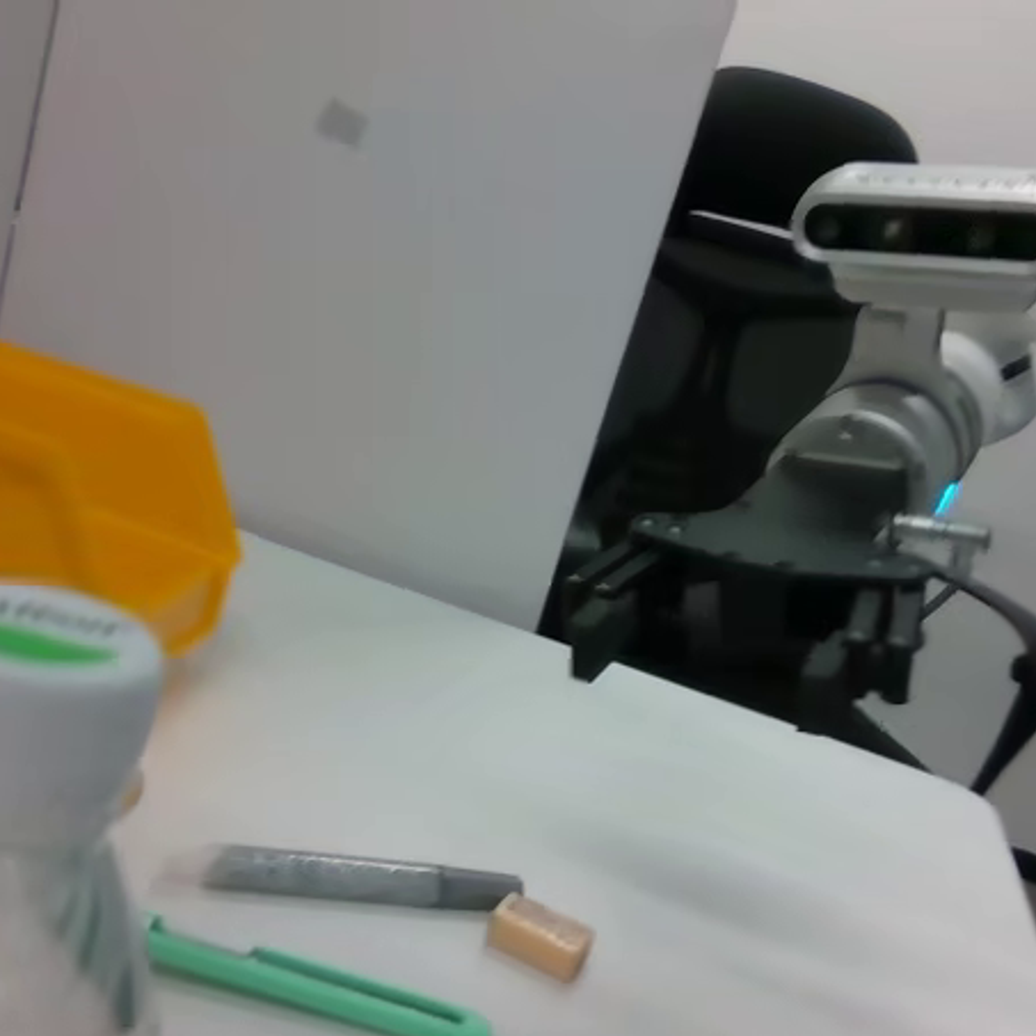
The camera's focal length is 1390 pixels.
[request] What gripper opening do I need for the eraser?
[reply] Somewhere near 19 mm.
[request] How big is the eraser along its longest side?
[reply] I make the eraser about 33 mm.
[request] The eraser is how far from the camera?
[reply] Depth: 466 mm.
